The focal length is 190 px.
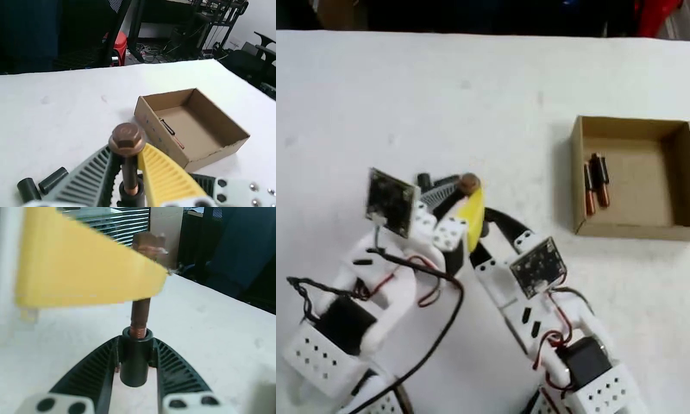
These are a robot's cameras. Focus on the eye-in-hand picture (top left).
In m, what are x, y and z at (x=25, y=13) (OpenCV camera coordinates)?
(-0.245, -0.196, 0.421)

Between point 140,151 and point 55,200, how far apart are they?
0.051 metres

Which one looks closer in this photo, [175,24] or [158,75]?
[158,75]

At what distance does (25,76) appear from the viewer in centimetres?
43.3

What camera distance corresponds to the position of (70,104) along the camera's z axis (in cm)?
39.1

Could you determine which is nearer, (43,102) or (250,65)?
(43,102)

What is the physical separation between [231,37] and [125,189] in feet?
9.654

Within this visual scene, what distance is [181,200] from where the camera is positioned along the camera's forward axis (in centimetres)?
7.7

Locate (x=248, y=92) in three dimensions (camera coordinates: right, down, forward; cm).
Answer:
(32.7, -3.6, 58.3)

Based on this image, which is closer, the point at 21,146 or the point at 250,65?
the point at 21,146

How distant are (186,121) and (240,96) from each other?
23.9cm

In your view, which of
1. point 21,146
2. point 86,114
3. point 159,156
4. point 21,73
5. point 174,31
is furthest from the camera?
point 174,31

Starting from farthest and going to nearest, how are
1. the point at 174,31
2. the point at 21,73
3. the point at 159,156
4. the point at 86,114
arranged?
the point at 174,31 > the point at 21,73 > the point at 86,114 > the point at 159,156

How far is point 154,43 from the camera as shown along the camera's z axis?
2.863 m

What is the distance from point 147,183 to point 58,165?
23.5 centimetres

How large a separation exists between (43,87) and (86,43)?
34.8 cm

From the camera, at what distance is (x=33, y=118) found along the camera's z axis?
1.131 ft

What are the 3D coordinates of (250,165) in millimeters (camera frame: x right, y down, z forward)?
(206, 111, 356)

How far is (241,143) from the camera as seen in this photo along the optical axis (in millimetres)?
353

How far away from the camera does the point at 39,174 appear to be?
0.271m

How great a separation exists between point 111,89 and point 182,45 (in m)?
2.236

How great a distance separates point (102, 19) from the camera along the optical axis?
2.145 feet

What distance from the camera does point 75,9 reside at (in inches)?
21.61
